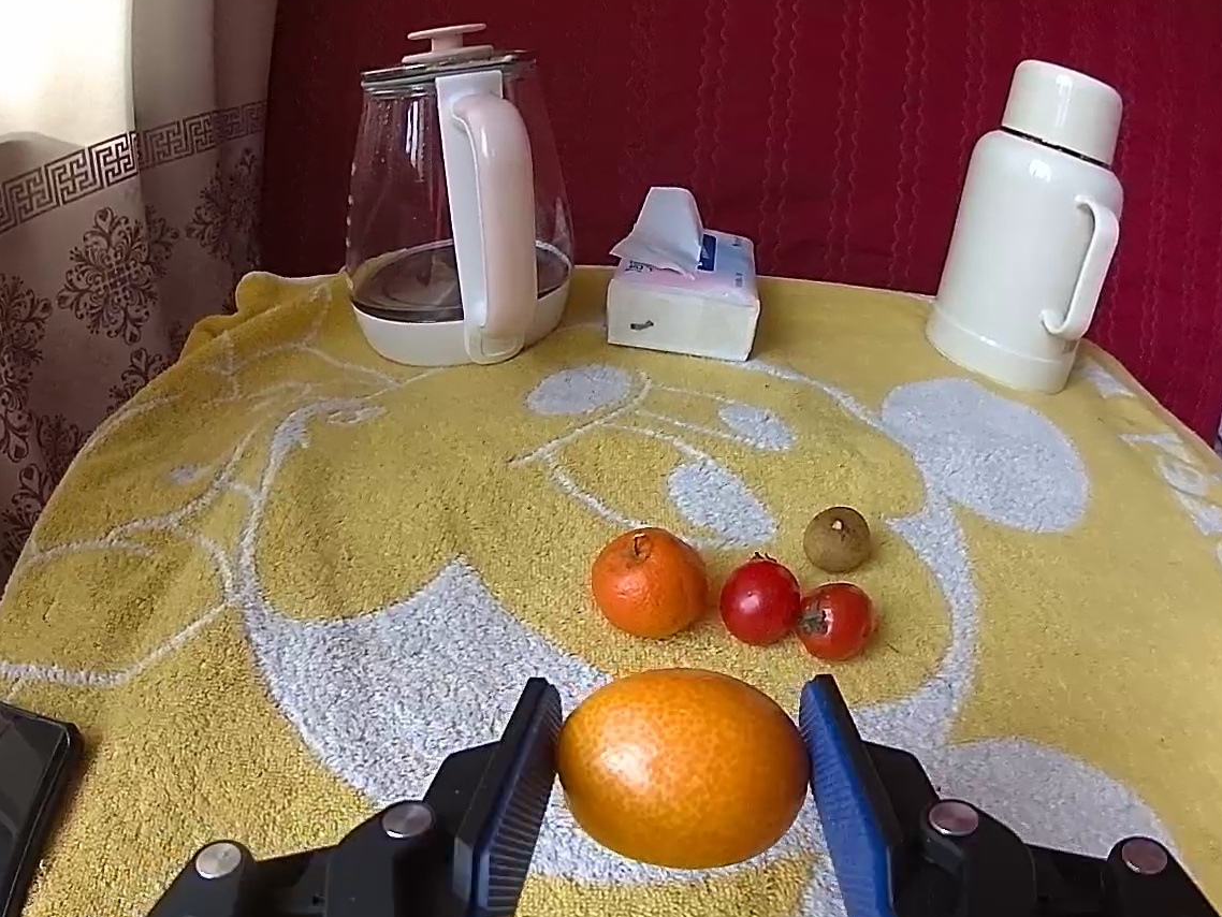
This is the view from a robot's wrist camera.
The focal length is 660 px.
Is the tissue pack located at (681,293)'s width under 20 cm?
Yes
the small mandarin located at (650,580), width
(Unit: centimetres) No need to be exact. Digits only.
4
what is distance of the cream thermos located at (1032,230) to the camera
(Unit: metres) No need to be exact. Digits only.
0.37
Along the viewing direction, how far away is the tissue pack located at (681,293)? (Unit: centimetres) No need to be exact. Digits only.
38
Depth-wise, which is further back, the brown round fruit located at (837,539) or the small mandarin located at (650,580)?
brown round fruit
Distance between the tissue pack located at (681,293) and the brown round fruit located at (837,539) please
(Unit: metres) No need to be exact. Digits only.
0.20
